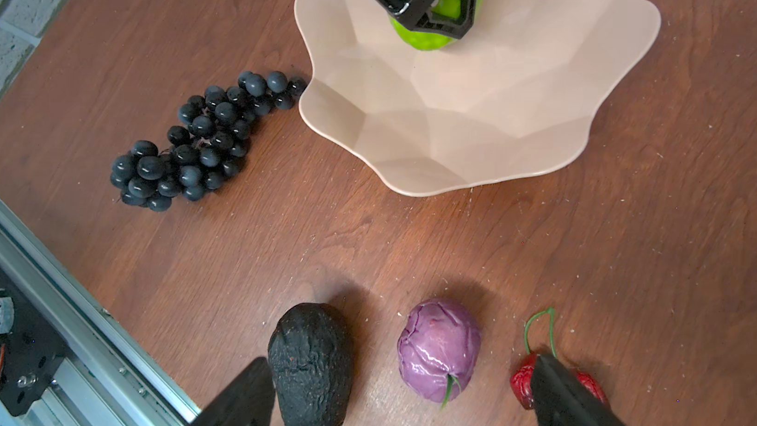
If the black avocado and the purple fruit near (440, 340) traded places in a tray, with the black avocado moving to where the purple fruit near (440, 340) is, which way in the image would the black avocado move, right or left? right
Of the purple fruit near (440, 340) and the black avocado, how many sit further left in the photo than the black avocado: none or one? none
